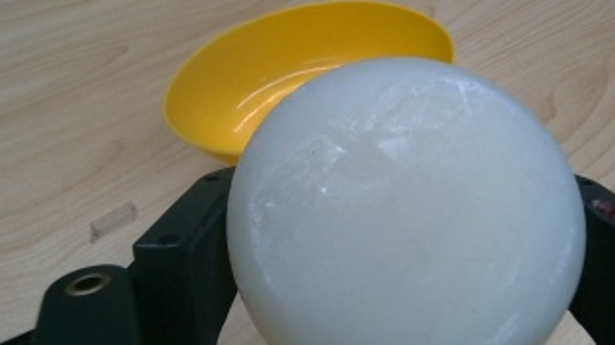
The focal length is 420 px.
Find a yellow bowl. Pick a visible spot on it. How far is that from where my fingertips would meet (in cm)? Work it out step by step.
Where the fingertips would meet: at (386, 197), depth ≈ 11.4 cm
Yellow bowl: at (297, 41), depth ≈ 19.8 cm
Forward = object depth - fingertip depth = 19.8 - 11.4 = 8.4 cm
Right of the fingertips ≈ -3.5 cm
Down from the fingertips ≈ -6.8 cm
Total distance = √(forward² + right² + down²) = √(8.4² + (-3.5)² + (-6.8)²) = 11.4 cm
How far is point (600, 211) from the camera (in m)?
0.078
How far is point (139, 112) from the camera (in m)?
0.222
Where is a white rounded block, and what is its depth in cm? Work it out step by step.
Location: (405, 212)
Opposite edges: (228, 228), (583, 228)
Size in pixels = 583 - 228 = 355 px
Actual size ≈ 6.2 cm
Distance = focal length · actual size / size in pixels = 420 · 6.2 / 355 = 7.3 cm
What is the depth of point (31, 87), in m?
0.224
